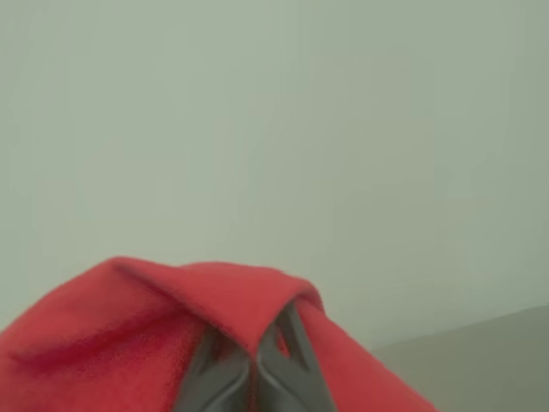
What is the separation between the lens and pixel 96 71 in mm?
715

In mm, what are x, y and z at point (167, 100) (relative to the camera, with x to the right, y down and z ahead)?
(-170, -166, 765)

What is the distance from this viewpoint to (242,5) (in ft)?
2.607

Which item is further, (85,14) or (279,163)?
(279,163)

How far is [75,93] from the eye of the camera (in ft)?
2.314

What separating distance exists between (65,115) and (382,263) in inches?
26.11

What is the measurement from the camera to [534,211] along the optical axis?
1202 millimetres

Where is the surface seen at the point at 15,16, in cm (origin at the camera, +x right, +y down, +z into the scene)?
(-35.9, -26.1, 66.1)

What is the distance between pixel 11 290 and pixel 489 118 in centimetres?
99.8

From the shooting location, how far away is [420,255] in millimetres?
1050

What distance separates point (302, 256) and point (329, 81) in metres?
0.320

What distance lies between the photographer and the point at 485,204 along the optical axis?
112.0 cm

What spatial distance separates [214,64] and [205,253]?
310mm

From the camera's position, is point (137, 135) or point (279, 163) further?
point (279, 163)

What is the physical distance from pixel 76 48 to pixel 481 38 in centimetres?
79.1

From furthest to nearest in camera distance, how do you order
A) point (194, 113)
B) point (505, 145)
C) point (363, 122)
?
point (505, 145), point (363, 122), point (194, 113)

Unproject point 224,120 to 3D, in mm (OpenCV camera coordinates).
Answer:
(-86, -141, 810)

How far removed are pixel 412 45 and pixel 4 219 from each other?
782 mm

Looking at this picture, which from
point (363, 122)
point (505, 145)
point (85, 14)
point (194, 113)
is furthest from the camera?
point (505, 145)

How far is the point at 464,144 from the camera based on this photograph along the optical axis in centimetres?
105.7

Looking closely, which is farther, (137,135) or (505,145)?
(505,145)

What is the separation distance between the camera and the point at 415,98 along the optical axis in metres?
0.978

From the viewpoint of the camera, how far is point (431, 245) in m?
1.061
